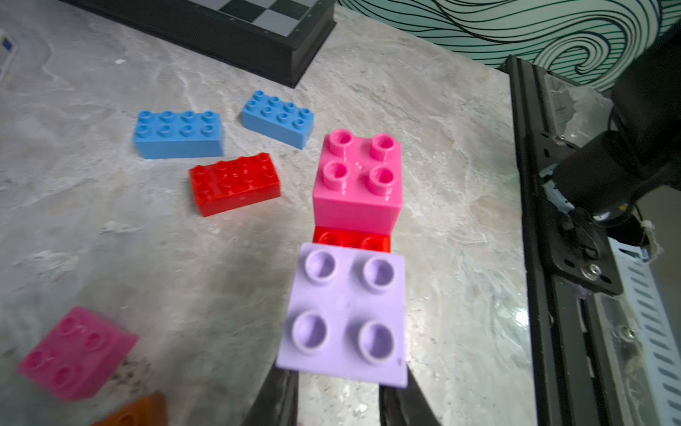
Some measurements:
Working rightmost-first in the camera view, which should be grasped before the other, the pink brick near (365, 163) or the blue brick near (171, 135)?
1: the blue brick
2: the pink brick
2
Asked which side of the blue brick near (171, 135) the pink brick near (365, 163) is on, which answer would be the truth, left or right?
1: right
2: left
1
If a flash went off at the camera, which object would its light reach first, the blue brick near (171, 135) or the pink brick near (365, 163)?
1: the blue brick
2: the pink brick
2
